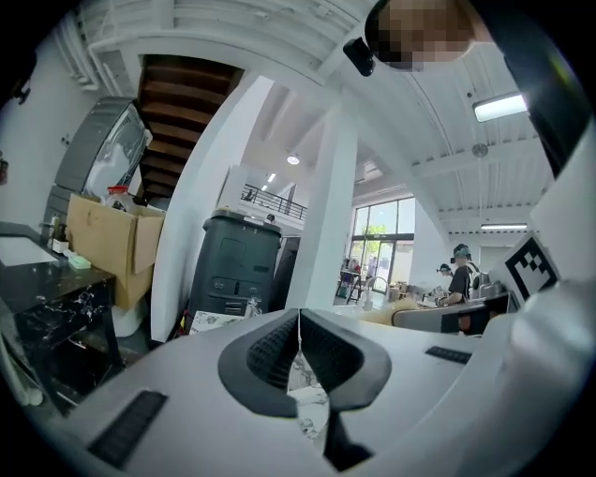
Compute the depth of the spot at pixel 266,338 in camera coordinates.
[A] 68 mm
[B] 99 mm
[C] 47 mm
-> [A] 68 mm
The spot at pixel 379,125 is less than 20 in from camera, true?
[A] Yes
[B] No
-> [B] No
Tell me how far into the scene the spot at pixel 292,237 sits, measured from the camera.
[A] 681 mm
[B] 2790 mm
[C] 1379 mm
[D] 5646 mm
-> [C] 1379 mm
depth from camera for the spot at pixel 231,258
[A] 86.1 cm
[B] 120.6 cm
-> [A] 86.1 cm
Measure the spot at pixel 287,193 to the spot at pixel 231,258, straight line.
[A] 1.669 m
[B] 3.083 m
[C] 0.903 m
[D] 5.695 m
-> [D] 5.695 m
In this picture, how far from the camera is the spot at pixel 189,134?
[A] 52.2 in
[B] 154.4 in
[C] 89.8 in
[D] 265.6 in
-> [A] 52.2 in
